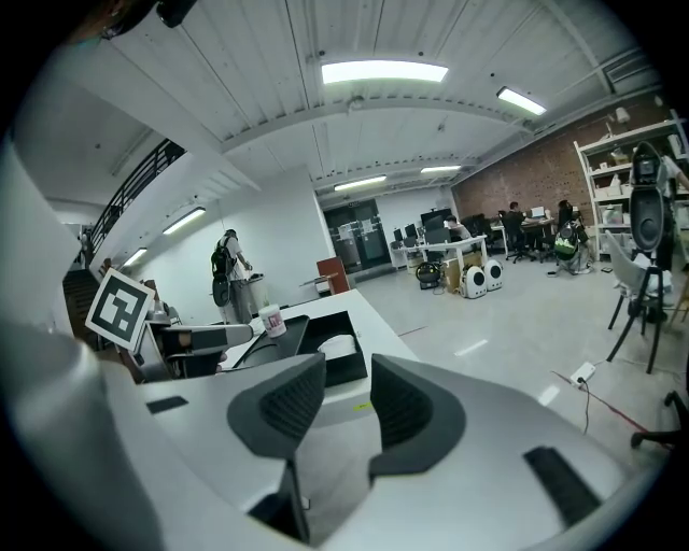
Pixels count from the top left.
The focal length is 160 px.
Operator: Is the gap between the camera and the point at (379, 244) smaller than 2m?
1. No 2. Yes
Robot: 1
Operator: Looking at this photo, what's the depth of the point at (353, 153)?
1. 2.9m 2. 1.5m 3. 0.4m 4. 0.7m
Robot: 1
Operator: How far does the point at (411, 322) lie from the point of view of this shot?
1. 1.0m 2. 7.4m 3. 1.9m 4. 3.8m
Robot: 3
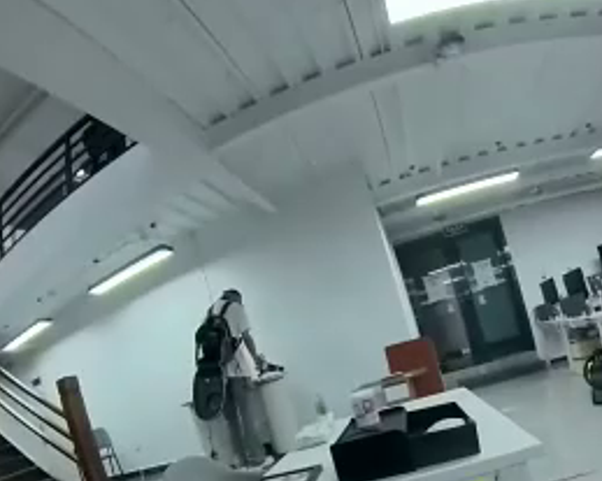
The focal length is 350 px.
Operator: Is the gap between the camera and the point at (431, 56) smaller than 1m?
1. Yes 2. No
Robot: 2
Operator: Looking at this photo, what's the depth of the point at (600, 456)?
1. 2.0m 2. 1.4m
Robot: 2
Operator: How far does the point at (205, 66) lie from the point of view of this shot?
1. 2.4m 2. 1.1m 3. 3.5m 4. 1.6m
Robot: 1
